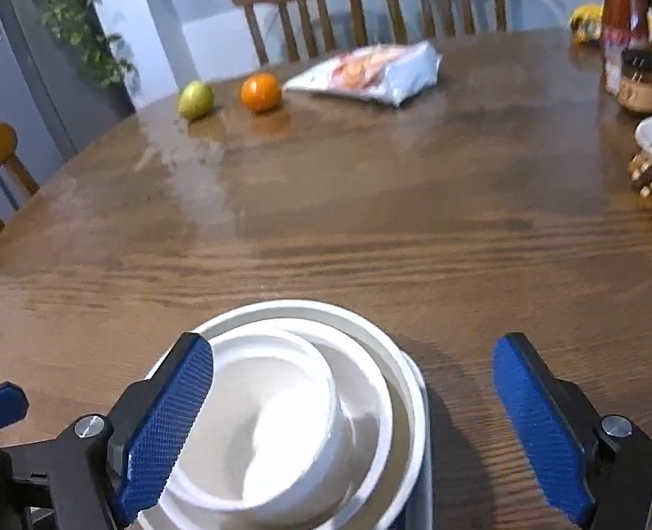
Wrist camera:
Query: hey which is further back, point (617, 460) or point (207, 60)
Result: Point (207, 60), by depth.
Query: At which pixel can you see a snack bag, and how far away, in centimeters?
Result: (373, 71), 48.3 cm
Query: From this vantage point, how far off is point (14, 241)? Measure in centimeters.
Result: Close to 52.6 cm.
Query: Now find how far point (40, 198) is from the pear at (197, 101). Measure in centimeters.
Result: roughly 32.2 cm
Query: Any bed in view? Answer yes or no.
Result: No.
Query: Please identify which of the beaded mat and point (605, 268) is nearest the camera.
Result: I can't answer that: there isn't a beaded mat in the photo.
